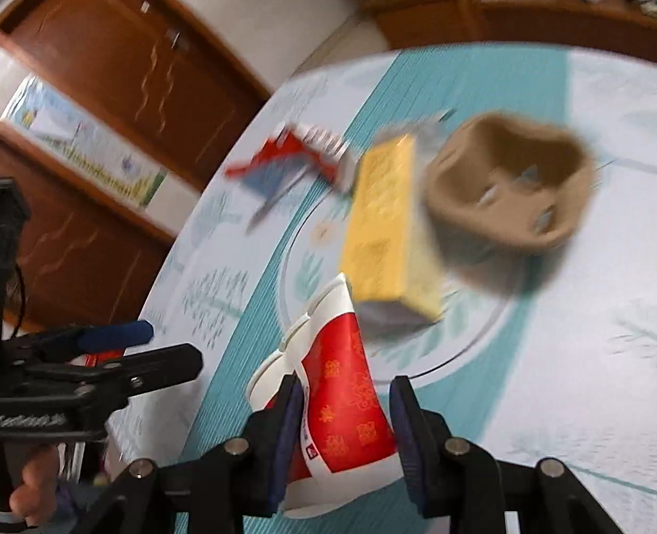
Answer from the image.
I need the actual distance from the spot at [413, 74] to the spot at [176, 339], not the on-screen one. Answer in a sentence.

In the real scene, the spot at [413, 74] and the spot at [176, 339] are separated by 0.406 m, point to point.

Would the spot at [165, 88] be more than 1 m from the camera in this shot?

Yes.

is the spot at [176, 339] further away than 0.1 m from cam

Yes.

